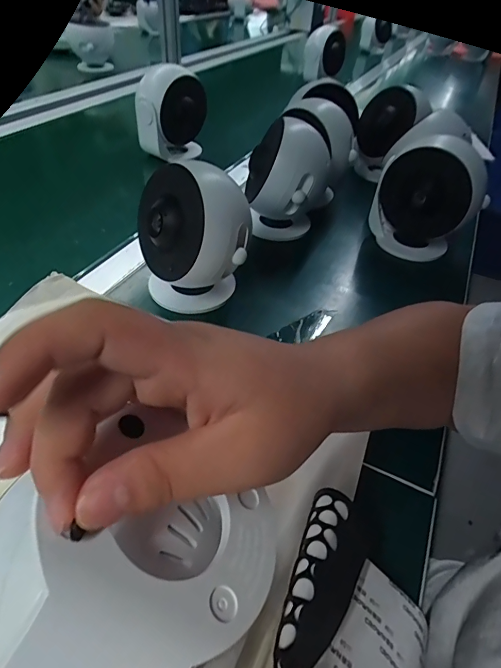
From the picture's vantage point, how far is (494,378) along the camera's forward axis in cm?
23.7

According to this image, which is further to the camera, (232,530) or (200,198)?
(200,198)

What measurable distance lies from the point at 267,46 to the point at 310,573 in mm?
2647

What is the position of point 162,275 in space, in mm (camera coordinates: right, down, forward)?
(-84, -56, 390)

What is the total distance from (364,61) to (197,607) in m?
2.28

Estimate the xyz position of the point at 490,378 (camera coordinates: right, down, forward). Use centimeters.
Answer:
(14.0, 2.6, 23.8)

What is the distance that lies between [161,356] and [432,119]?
67.2cm

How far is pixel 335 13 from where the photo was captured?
2.23 metres

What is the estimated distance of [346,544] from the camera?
0.21 m

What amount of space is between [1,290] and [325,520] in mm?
395

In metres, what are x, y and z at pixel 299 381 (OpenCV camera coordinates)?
(0.018, 0.017, 0.146)

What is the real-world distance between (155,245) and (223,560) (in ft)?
0.97

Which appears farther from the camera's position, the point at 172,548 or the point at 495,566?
the point at 495,566

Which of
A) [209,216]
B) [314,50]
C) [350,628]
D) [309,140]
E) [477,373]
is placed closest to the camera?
[350,628]

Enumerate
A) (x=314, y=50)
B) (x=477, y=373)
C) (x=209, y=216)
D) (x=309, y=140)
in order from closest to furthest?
1. (x=477, y=373)
2. (x=209, y=216)
3. (x=309, y=140)
4. (x=314, y=50)

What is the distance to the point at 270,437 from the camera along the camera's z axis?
5.19 inches

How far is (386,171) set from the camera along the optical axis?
511 mm

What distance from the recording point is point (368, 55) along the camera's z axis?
185.5 centimetres

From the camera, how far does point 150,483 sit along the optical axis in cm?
12.4

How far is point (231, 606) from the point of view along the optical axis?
14.0 centimetres

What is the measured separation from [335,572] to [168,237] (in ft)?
0.94

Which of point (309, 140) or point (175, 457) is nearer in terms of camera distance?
point (175, 457)

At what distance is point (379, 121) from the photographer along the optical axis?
70.8cm
